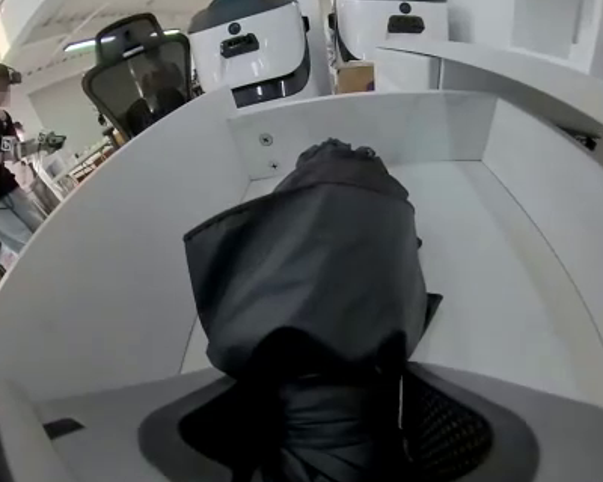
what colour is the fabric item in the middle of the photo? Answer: black or very dark grey
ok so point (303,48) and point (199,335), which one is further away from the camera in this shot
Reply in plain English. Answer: Point (303,48), it's more distant.
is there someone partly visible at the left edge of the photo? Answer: yes, there is
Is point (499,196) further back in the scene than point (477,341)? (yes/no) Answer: Yes
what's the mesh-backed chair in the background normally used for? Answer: it's normally used for sitting on, like at a desk.
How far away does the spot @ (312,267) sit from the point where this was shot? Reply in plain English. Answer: I'd estimate 8.4 centimetres.
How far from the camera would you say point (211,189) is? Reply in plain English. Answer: The camera is 20.1 centimetres from point (211,189).
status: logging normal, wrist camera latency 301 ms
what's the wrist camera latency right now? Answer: the wrist camera latency is 301 ms.
